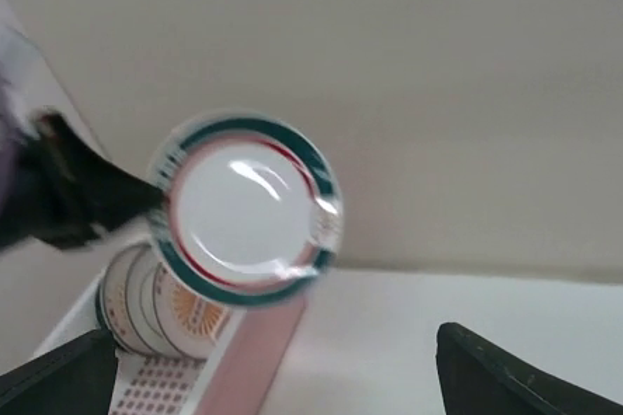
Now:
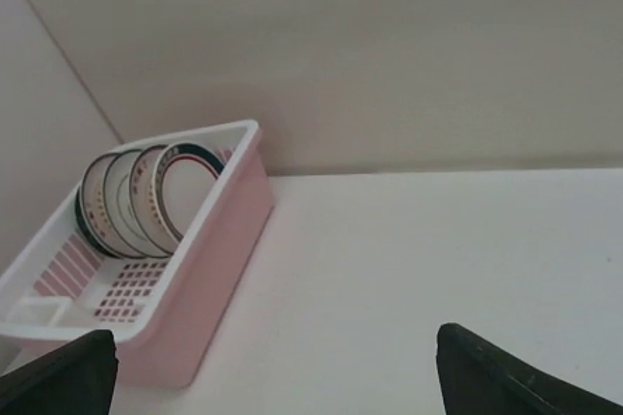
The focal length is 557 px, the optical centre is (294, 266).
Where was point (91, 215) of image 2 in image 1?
[112, 312]
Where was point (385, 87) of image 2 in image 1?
[431, 190]
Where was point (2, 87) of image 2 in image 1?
hidden
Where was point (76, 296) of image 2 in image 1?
hidden
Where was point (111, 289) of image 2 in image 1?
[129, 388]
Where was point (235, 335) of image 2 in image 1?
out of view
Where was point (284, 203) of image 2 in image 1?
[316, 301]
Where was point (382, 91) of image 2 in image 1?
[428, 193]
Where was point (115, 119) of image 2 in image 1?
hidden
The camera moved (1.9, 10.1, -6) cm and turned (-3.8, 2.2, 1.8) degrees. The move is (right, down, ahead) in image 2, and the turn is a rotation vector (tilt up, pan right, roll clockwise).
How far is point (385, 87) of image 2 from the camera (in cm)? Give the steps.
In image 1: (431, 190)
Lens distortion: small
Corrected for the turn = (431, 190) rotated by (3.8, -2.2, -1.8) degrees = (407, 149)
Disparity in y = 149 − 87 = 62 px
Pixels from centre = 149 − 266 = -117 px
Depth = (focal length × move down − pixels from centre × move ahead) ÷ disparity = (557 × 10.1 − (-117) × (-6)) ÷ 62 = (5625.7 − 702) ÷ 62 = 4923.7 ÷ 62 = 79.4 cm
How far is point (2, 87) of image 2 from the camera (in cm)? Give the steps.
In image 1: hidden, so can't triangulate
Depth ≈ 90.7 cm
